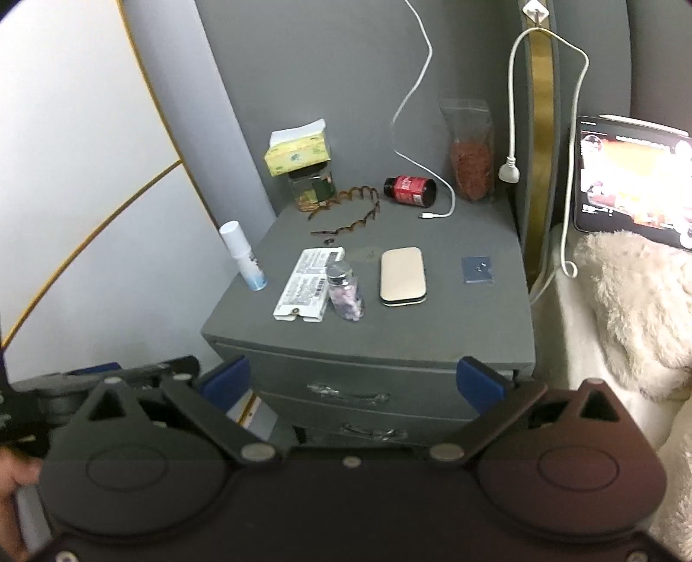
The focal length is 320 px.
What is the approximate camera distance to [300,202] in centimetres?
64.9

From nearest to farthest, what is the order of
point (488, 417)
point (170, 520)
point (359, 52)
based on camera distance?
point (170, 520) < point (488, 417) < point (359, 52)

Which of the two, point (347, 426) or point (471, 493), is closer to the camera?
point (471, 493)

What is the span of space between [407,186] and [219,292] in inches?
18.31

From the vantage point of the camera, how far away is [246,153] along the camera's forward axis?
68.0cm

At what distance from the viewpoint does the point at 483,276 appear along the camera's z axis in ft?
1.347

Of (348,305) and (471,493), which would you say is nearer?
(471,493)

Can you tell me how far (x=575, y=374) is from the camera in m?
0.301

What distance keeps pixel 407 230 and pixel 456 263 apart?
0.119 meters

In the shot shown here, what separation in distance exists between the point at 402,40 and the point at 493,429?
0.607 m

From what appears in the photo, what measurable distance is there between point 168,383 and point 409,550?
7.6 cm

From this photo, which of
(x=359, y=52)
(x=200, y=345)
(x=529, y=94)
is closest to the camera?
(x=529, y=94)

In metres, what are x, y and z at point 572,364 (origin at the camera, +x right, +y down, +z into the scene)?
(0.260, 0.087, 0.311)

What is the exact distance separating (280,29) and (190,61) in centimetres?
23.1

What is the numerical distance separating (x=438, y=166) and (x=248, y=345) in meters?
0.483

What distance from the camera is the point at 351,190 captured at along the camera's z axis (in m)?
0.637

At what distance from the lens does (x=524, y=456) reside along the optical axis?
0.050 metres

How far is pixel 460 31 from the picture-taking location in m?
0.395

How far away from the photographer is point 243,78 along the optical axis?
0.556 m

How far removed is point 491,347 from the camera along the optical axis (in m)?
0.334

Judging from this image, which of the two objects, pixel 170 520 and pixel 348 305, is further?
pixel 348 305

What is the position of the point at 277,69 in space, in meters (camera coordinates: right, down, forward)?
(-0.153, -0.450, 0.531)

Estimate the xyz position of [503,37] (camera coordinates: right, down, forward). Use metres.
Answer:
(0.253, -0.427, 0.373)
